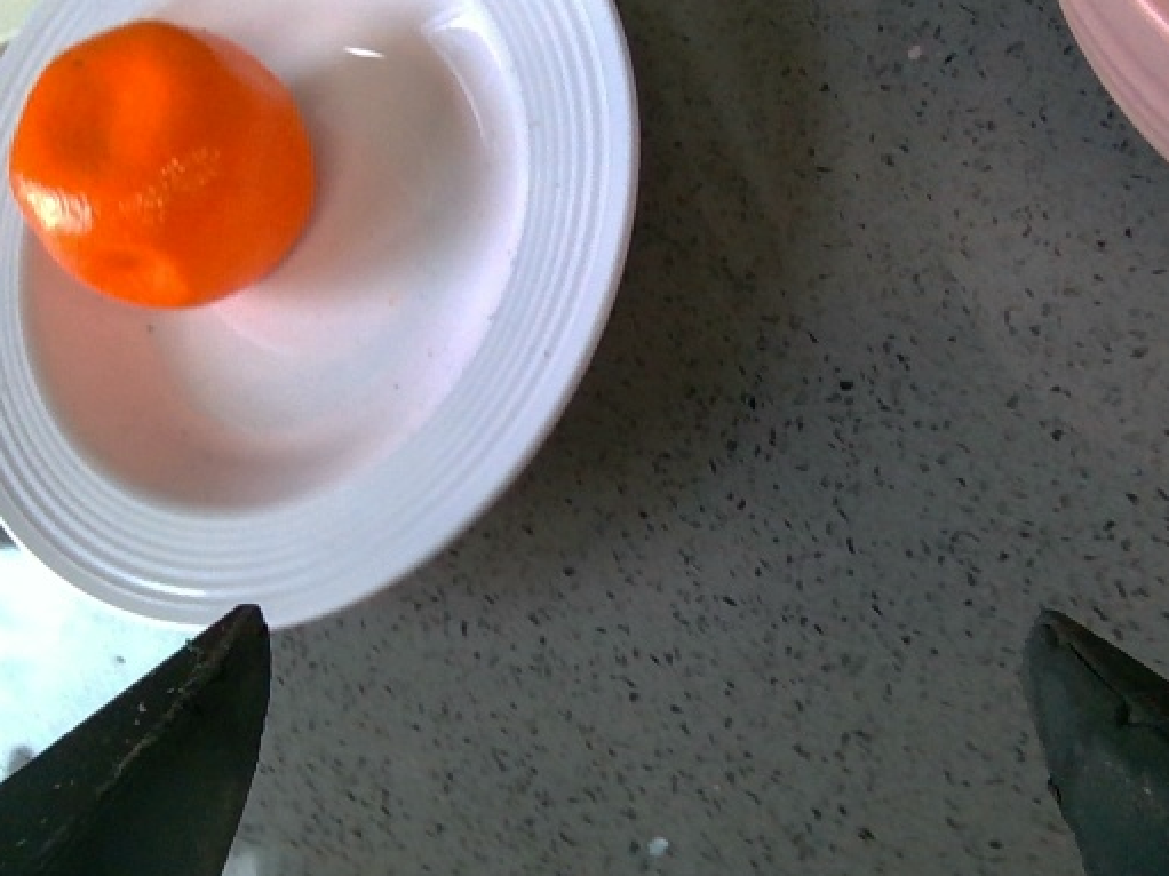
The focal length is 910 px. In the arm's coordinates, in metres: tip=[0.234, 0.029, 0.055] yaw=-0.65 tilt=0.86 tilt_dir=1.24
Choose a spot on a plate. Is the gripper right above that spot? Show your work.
Plate: at (280, 444)
Spot straight below the gripper: (779, 668)
Offset right in the image ≈ -0.130 m
Offset up in the image ≈ 0.058 m
Image right, in the arm's axes = (cos(yaw), sin(yaw)) = (cos(-0.65), sin(-0.65)) = (0.796, -0.605)
Image up, in the arm's axes = (-sin(yaw), cos(yaw)) = (0.605, 0.796)
Move = offset right × image right + offset up × image up = -0.130 × (0.796, -0.605) + 0.058 × (0.605, 0.796) = (-0.068, 0.125) m
New position = tip + move = (0.234, 0.029) + (-0.068, 0.125) = (0.166, 0.154) m
Distance to move = √((-0.068)² + 0.125²) = 0.142 m
Lined up (within 0.02 m)? 0.142 ≥ 0.02, so no
